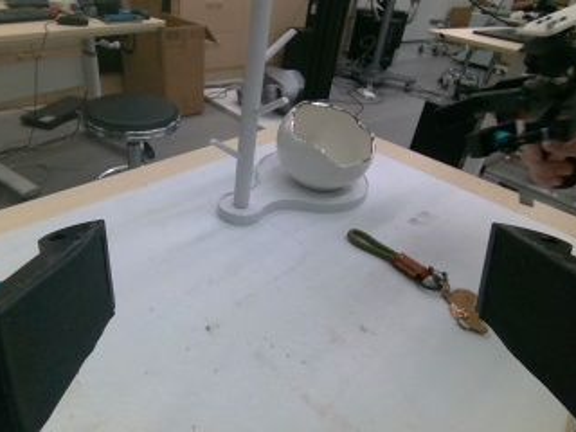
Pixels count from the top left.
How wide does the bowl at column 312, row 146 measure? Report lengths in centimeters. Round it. Roughly 12 centimetres
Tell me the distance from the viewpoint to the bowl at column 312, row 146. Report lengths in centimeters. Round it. Roughly 49 centimetres
